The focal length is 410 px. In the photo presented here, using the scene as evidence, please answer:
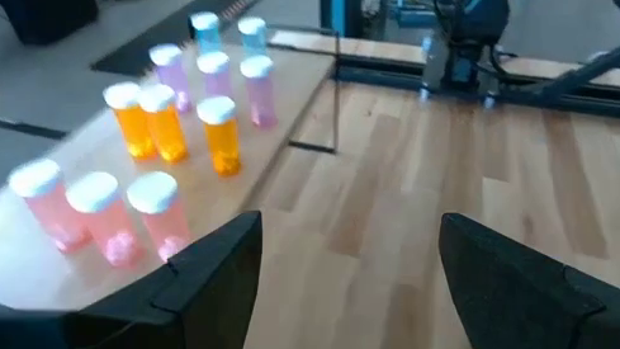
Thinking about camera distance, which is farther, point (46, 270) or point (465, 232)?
point (46, 270)

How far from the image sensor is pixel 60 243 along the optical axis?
0.28m

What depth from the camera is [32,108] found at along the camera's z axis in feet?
7.44

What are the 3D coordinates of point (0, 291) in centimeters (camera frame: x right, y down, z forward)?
(-19.4, 7.3, 26.3)

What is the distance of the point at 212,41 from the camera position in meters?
0.45

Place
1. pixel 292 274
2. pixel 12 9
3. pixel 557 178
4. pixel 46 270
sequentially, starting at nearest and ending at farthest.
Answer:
pixel 46 270
pixel 292 274
pixel 557 178
pixel 12 9

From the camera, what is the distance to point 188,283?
0.220 ft

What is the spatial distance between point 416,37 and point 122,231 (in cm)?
240.4

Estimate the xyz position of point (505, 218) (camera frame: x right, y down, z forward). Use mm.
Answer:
(232, 53, 482)

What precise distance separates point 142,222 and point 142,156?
8.0cm

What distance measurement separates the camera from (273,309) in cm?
41.0

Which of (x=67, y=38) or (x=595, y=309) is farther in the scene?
(x=67, y=38)

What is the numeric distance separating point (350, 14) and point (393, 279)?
167.3 centimetres

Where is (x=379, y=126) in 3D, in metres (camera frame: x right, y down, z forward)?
(0.109, -0.075, 0.635)

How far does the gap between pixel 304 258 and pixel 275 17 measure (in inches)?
119.63

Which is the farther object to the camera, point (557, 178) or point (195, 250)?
point (557, 178)

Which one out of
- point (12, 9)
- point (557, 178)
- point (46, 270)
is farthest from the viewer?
point (12, 9)

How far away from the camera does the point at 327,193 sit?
527 mm

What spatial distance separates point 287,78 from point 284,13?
302.9cm

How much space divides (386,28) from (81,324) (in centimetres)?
265.7

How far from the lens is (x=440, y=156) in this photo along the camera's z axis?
57.2 cm

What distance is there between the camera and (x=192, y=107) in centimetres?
41.8

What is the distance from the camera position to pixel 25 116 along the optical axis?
2215 mm
